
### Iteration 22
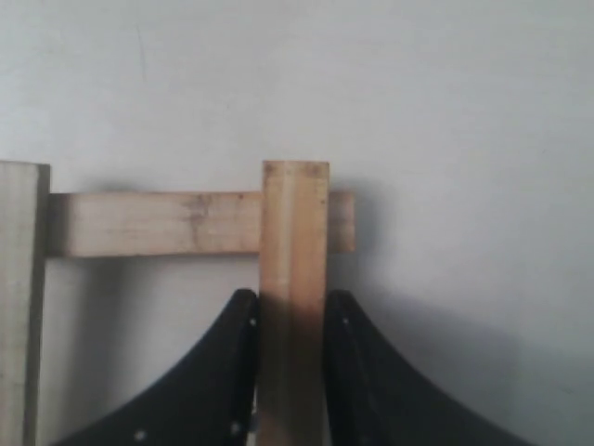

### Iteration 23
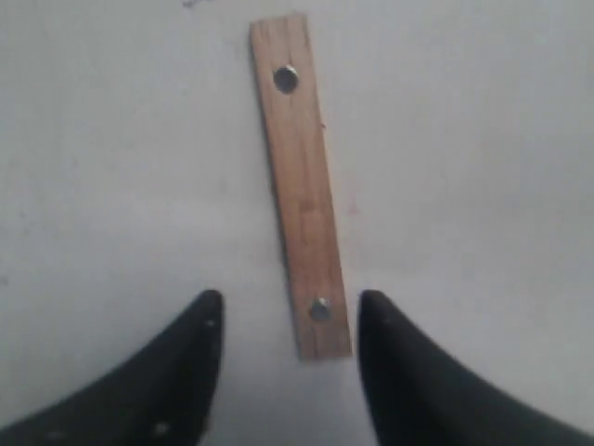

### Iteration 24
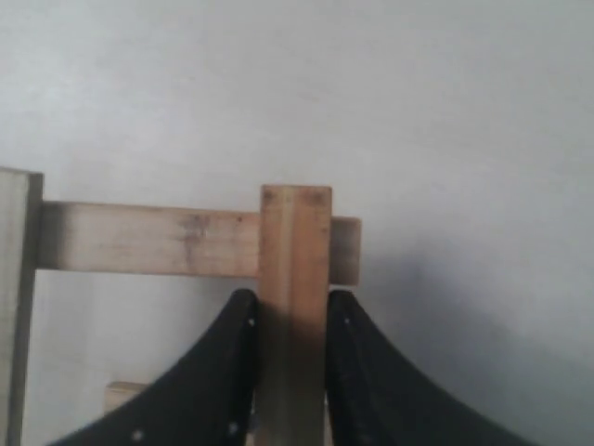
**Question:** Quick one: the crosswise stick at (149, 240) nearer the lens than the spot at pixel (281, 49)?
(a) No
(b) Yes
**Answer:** (b) Yes

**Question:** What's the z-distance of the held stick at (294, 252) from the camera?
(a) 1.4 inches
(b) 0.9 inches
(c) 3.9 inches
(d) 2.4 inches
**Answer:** (c) 3.9 inches

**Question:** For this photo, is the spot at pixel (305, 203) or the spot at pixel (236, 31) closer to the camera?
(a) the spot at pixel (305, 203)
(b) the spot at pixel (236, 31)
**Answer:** (a) the spot at pixel (305, 203)

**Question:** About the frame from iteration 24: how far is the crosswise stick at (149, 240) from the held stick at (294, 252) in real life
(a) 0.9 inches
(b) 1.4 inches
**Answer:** (b) 1.4 inches

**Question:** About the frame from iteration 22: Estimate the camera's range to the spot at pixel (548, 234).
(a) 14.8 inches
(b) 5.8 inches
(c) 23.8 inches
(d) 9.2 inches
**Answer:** (b) 5.8 inches

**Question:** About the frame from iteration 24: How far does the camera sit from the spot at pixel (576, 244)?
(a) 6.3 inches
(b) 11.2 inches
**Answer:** (a) 6.3 inches

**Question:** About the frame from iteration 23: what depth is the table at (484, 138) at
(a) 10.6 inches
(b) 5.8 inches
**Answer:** (b) 5.8 inches

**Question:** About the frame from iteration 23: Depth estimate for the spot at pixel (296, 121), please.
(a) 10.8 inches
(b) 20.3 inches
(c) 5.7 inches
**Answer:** (c) 5.7 inches

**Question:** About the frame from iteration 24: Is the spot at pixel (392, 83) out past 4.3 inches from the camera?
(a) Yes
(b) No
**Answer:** (a) Yes

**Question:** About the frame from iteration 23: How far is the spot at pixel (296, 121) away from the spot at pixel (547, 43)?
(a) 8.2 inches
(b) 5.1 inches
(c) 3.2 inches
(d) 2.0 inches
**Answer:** (c) 3.2 inches

